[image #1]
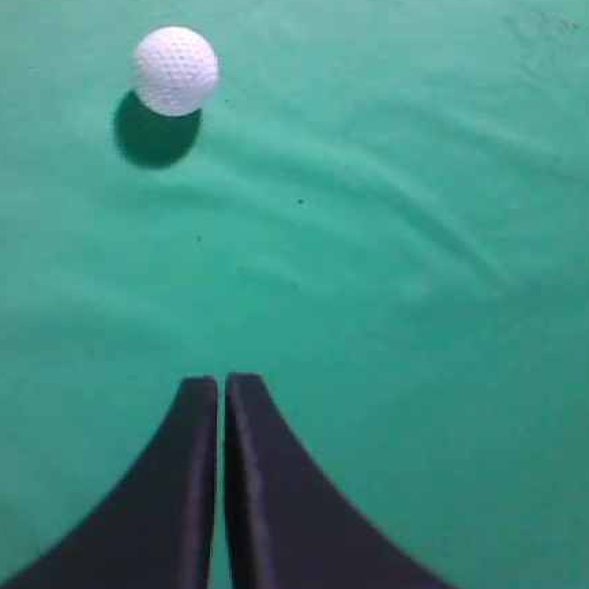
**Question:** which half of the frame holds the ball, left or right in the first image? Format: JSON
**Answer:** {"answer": "left"}

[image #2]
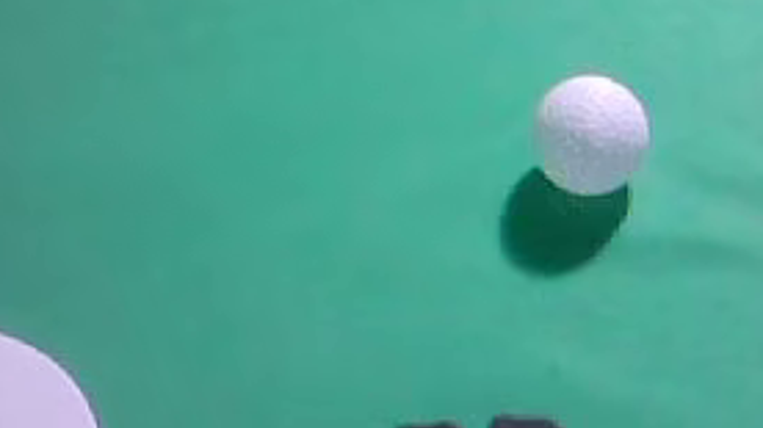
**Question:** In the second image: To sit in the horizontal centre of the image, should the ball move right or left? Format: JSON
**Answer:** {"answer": "left"}

